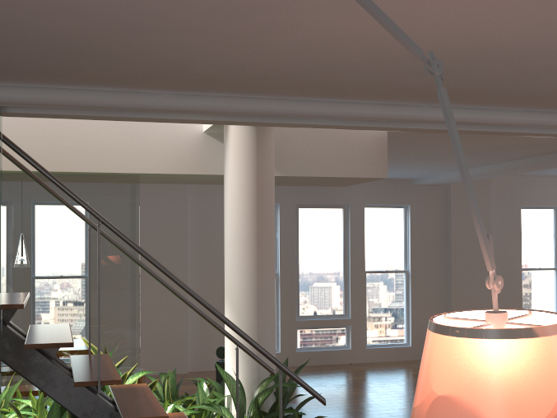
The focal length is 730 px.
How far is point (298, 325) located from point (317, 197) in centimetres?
186

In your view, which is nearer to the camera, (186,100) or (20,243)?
(186,100)

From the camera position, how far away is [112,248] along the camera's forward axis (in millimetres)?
5239

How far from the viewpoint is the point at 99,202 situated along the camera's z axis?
17.1 feet

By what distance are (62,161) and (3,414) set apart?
5.65 feet

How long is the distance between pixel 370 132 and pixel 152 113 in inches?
119

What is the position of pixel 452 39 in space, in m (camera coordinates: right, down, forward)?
(0.50, -0.49, 2.15)

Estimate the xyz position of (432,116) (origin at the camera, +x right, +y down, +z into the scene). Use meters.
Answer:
(0.65, -0.39, 3.15)

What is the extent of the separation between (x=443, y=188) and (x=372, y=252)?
1.49 metres

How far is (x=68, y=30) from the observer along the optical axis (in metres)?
2.00

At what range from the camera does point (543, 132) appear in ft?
11.5

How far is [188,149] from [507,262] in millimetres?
7643

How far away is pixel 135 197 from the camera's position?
5.30 metres

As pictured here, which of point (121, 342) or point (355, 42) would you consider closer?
point (355, 42)

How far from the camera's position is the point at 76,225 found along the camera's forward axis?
5.17 m

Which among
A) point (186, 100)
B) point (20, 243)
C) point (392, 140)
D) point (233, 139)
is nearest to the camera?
point (186, 100)

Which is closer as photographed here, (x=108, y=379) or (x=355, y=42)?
(x=355, y=42)

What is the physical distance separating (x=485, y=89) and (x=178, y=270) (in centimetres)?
744

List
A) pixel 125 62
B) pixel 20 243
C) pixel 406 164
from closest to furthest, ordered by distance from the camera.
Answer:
pixel 125 62
pixel 20 243
pixel 406 164

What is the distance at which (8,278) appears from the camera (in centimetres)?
501

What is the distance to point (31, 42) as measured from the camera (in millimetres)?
2110

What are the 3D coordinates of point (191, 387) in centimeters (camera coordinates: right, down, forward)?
(-107, 219, 889)

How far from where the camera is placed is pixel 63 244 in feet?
16.9
